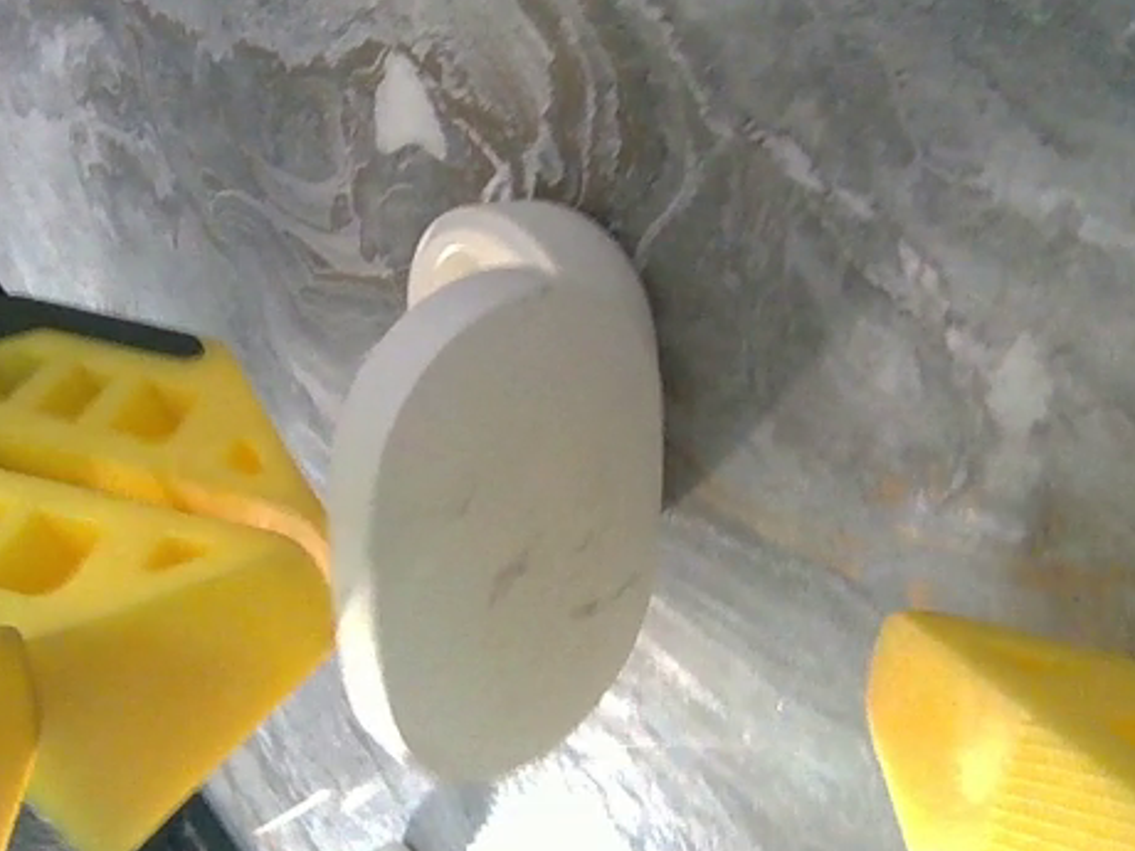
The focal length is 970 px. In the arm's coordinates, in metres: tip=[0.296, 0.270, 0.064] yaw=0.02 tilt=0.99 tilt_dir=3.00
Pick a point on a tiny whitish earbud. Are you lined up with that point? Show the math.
Tiny whitish earbud: pixel (502, 499)
Spot straight below the gripper: (520, 636)
Error right in the image ≈ -0.004 m
Error up in the image ≈ 0.013 m
Image right, in the arm's axes = (cos(yaw), sin(yaw)) = (cos(0.02), sin(0.02)) = (1.000, 0.020)
Image up, in the arm's axes = (-sin(yaw), cos(yaw)) = (-0.020, 1.000)
Move = error right × image right + error up × image up = -0.004 × (1.000, 0.020) + 0.013 × (-0.020, 1.000) = (-0.004, 0.013) m
Target = tip + move = (0.296, 0.270) + (-0.004, 0.013) = (0.292, 0.283) m
Distance to move = √((-0.004)² + 0.013²) = 0.014 m
Lined up (within 0.02 m)? 0.014 < 0.02, so yes
